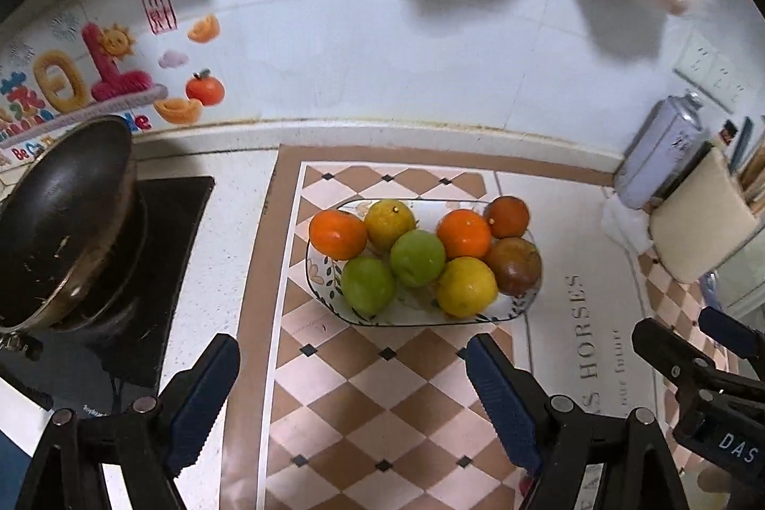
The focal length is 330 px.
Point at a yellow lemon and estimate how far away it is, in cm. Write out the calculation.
Position in the image: (468, 289)
Edges: (442, 308), (487, 266)
Size in pixels = sqrt((487 - 442)^2 + (308 - 266)^2) = 62 px
Actual size: about 6.1 cm
Depth = focal length * actual size / size in pixels = 330 * 6.1 / 62 = 32.5 cm
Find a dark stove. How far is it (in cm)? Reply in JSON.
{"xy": [96, 368], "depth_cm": 30.6}
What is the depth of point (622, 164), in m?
0.438
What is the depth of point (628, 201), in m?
0.416
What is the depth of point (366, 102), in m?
0.426
